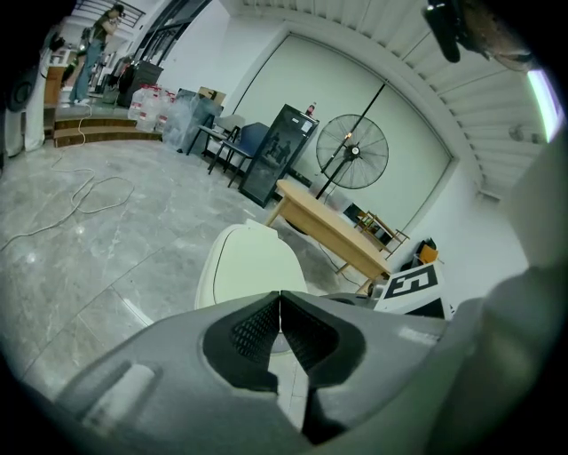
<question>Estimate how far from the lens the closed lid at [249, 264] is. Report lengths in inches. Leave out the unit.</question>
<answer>10.0</answer>
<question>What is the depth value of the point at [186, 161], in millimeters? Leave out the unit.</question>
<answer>1354</answer>
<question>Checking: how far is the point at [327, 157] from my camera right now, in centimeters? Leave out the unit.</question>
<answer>129.1</answer>
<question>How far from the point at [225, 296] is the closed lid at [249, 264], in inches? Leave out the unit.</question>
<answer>3.3</answer>
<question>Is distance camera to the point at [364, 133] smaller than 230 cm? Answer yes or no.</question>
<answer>yes</answer>
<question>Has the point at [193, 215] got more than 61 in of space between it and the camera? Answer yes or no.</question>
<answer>no</answer>
